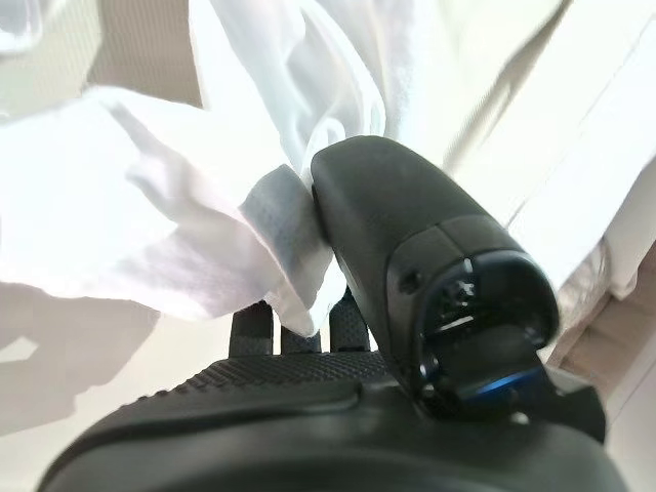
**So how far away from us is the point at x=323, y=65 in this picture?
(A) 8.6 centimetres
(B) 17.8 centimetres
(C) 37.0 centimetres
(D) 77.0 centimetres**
B

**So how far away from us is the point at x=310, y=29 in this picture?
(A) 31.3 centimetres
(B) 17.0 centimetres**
B

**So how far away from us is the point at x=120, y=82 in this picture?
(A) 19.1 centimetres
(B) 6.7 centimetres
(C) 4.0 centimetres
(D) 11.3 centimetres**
A

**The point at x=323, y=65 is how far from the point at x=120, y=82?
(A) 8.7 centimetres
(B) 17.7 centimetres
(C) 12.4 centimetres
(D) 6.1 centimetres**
C

